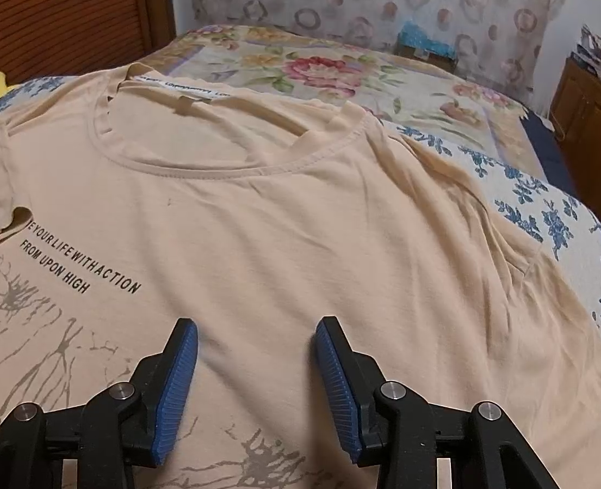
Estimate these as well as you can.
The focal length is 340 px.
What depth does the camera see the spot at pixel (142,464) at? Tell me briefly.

Roughly 5.9 centimetres.

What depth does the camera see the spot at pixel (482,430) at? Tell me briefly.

Roughly 6.5 centimetres.

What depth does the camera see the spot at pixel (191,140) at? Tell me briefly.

Roughly 20.2 centimetres.

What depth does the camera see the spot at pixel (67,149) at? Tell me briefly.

Roughly 19.4 centimetres.

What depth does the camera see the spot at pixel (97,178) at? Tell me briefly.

Roughly 17.6 centimetres.

